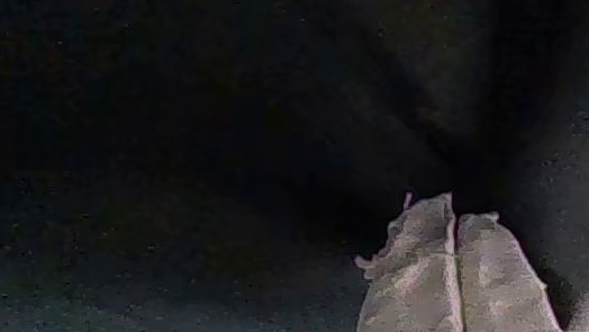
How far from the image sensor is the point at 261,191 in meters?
0.18

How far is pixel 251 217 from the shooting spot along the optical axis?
17.8cm

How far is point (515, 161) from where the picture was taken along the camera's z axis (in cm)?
16.7

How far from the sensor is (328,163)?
0.18 meters

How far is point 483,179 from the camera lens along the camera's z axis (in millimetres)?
168

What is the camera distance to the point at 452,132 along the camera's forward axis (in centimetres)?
17.2

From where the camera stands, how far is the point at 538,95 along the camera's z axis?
16.7 cm
